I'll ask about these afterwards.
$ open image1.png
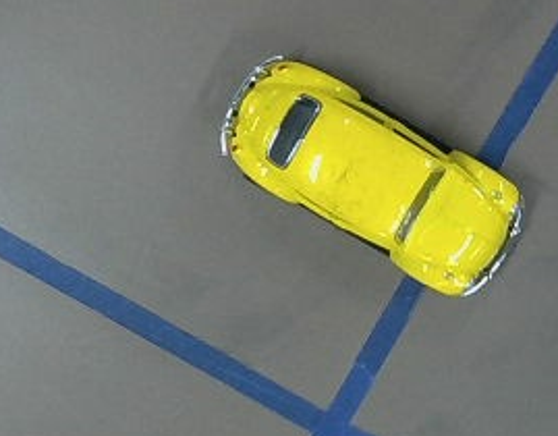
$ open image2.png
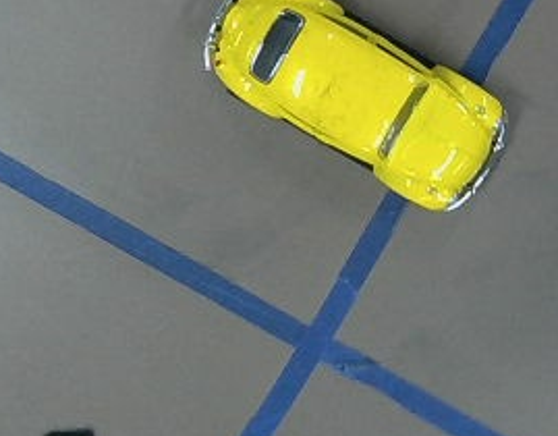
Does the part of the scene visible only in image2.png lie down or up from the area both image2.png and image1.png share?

down

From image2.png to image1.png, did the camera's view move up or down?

up

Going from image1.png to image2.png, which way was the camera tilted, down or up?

down

